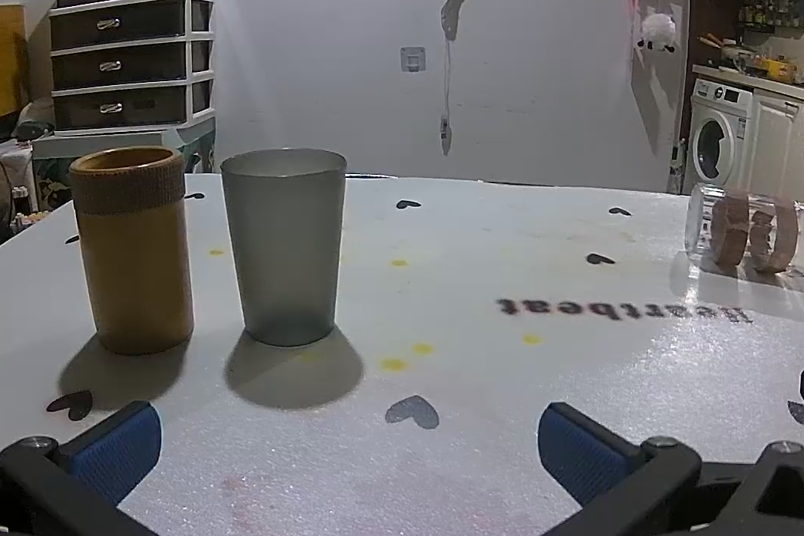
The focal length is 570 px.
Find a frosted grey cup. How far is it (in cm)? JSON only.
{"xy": [284, 196], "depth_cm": 31.5}
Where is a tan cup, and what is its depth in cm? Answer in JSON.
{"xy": [126, 193], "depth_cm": 30.4}
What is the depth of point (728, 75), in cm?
239.5
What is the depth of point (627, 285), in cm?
43.7
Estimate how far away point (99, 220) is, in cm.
30.8
